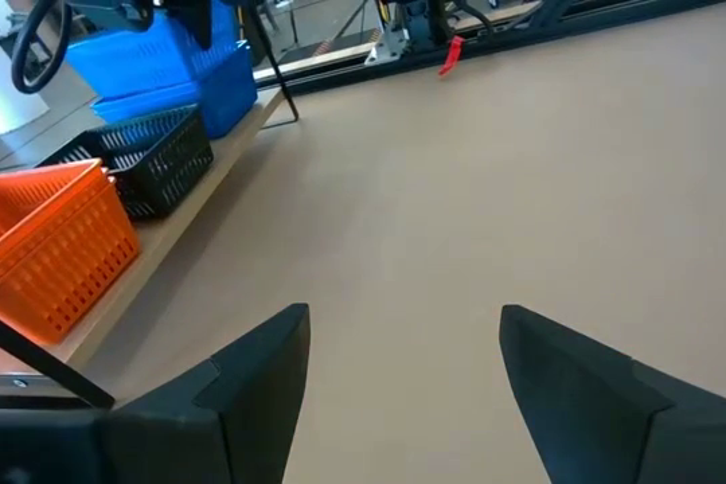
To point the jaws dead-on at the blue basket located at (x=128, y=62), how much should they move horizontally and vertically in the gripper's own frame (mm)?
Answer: left by 233 millimetres; up by 79 millimetres
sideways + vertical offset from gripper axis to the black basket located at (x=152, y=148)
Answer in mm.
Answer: left by 182 millimetres; up by 11 millimetres
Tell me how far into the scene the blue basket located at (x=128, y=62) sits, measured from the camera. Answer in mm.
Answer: about 402 millimetres
